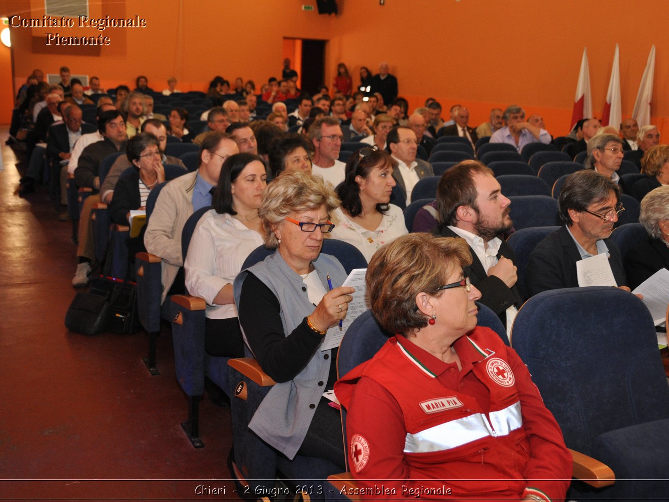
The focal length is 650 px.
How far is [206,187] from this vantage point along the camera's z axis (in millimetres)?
3554

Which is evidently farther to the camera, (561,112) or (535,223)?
(561,112)

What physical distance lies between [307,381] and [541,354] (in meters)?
0.70

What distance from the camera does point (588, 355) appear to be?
1933 mm

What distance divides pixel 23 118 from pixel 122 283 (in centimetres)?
918

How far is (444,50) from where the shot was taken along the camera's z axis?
539 inches

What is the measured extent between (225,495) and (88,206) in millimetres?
3088

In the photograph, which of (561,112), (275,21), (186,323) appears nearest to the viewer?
(186,323)

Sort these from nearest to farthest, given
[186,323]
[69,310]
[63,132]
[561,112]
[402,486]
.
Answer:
[402,486] < [186,323] < [69,310] < [63,132] < [561,112]

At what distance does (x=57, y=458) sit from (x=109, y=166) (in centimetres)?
286

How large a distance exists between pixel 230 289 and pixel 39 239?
4.15 metres

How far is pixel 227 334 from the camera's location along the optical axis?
2.63 metres

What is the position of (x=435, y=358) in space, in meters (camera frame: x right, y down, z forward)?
(0.24, 0.26, 1.57)

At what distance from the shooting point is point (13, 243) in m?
5.82

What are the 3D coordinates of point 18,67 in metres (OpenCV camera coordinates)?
(-7.30, -4.23, 14.85)

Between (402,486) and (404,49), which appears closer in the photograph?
(402,486)

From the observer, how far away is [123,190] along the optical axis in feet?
13.5

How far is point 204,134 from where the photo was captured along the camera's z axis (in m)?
6.26

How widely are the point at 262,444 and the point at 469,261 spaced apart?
903 millimetres

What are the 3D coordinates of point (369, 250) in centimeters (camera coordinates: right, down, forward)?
(17, 0, 309)

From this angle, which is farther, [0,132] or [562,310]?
[0,132]

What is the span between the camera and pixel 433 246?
1615 mm

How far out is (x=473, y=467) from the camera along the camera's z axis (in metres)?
1.48
